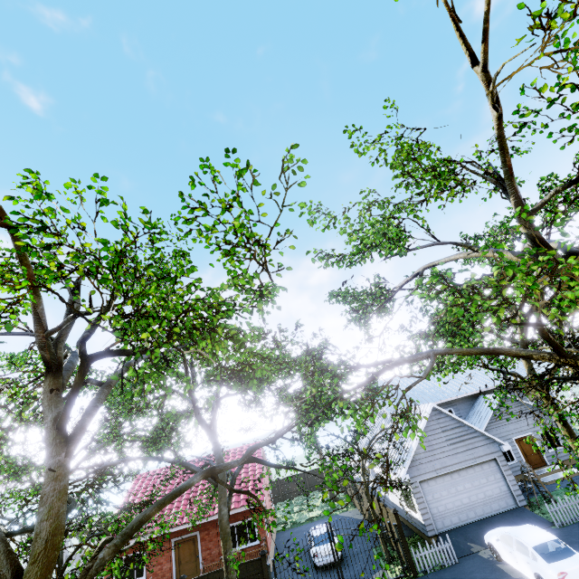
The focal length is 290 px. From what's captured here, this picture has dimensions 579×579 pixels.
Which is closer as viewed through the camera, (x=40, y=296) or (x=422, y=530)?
(x=40, y=296)

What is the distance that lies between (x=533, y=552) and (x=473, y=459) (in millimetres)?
6359

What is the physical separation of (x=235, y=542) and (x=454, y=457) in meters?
14.6

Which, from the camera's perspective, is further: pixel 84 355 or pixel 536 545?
pixel 536 545

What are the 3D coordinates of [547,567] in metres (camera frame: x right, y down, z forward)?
(9.34, 10.06, 10.47)

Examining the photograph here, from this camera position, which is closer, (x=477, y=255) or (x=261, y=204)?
(x=261, y=204)

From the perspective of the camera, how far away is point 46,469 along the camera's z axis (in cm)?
527

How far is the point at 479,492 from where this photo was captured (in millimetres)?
16609

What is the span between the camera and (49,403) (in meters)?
6.10

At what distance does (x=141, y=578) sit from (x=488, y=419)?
26.1 m

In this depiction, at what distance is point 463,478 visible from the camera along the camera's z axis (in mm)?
16906

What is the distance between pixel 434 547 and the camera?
1530 cm

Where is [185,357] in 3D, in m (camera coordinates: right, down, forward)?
(-5.39, 3.52, 14.94)

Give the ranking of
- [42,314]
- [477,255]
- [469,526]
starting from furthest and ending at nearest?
[469,526]
[477,255]
[42,314]

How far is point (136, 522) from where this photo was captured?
5.60 m

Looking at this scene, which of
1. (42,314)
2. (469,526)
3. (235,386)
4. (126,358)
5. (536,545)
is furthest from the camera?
(469,526)

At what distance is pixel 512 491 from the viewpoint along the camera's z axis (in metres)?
16.5

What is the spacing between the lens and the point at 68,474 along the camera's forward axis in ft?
17.6

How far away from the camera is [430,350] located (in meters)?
7.52

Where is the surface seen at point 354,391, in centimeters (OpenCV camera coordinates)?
(134, 211, 599)

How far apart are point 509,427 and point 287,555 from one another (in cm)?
2341

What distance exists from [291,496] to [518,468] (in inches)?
1034

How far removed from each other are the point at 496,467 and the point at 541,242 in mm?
16744
